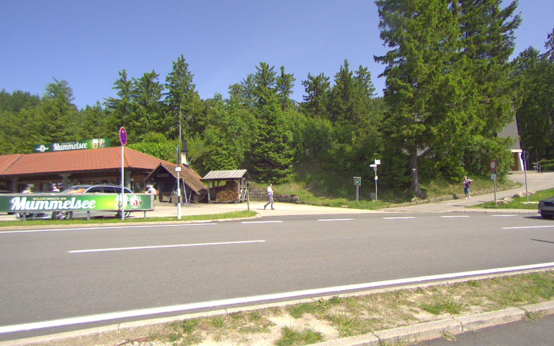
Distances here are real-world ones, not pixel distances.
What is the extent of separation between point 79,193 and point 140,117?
55.6m

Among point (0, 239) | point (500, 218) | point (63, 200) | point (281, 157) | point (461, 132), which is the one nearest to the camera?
point (0, 239)

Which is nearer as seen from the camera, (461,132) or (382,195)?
(461,132)

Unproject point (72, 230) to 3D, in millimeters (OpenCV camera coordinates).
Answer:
(-5572, 1500, 8325)

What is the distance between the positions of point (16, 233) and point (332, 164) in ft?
81.7

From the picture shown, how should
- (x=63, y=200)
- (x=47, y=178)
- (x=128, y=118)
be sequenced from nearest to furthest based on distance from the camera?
(x=63, y=200) < (x=47, y=178) < (x=128, y=118)

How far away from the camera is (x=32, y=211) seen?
10489mm

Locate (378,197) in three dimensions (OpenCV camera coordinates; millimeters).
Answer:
(7851, 1850, 23802)

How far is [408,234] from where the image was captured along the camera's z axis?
317 inches

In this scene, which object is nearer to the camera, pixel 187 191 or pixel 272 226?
pixel 272 226

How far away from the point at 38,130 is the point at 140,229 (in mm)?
69134

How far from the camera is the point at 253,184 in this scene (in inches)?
1158

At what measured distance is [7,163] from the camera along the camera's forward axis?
32.4m

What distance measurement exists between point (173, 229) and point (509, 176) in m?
38.7

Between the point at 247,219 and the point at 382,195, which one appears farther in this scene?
the point at 382,195

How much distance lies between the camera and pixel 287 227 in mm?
8910

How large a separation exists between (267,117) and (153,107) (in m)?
40.7

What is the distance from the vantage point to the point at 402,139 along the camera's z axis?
78.5 feet

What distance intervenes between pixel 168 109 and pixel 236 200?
4143 cm

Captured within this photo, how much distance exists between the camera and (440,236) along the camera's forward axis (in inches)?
307

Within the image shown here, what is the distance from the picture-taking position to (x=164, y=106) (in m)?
61.5

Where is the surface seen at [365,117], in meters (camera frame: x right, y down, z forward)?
(19.82, -11.97, 69.22)

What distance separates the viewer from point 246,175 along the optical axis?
1137 inches
